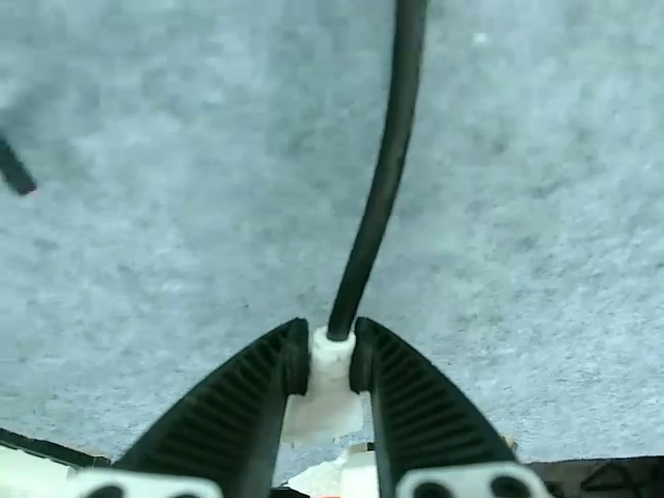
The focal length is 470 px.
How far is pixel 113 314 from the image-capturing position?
15.9cm

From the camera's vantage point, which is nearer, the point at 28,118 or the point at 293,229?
the point at 28,118

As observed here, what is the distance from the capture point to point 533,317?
0.581 ft

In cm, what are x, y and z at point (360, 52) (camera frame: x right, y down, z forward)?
(0.3, -4.0, 9.4)

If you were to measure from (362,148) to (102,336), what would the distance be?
121 millimetres

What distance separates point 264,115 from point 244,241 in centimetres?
4.3

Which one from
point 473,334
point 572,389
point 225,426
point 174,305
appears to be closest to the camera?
point 225,426

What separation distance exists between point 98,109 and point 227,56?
32mm

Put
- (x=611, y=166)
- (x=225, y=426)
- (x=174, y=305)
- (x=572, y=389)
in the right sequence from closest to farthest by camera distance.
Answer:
(x=225, y=426) → (x=611, y=166) → (x=174, y=305) → (x=572, y=389)

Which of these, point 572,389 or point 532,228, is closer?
point 532,228

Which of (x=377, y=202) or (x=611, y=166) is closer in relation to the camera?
(x=377, y=202)

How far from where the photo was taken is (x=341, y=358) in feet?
0.382

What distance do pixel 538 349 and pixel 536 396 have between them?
0.160 feet

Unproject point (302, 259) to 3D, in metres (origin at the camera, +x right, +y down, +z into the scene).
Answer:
(-0.013, 0.003, 0.143)

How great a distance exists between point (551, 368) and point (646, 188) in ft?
0.349

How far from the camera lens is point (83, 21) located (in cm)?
8.7

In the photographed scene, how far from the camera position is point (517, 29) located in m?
0.093

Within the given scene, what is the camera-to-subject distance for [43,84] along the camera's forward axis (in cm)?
9.6

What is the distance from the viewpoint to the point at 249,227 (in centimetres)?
13.0

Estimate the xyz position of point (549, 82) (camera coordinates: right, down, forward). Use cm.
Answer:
(4.5, -3.6, 10.2)

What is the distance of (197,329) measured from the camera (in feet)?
0.554

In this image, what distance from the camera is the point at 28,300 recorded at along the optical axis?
15.0 centimetres
